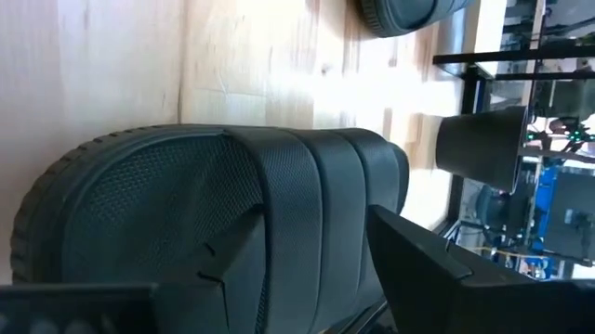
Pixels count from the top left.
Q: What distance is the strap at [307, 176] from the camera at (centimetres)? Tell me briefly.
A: Estimated at 12.3 cm.
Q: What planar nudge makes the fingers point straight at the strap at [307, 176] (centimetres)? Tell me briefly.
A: The offset is 0.6 cm to the left and 0.8 cm up.
